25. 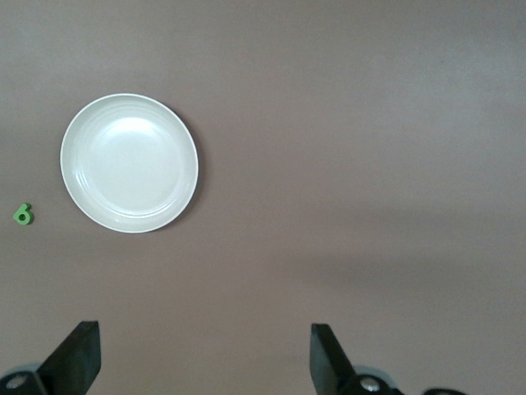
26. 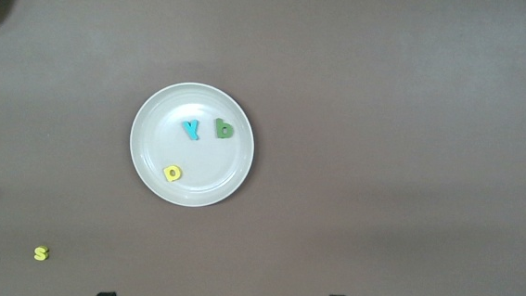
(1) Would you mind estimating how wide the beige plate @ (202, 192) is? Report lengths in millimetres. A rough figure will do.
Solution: 200mm
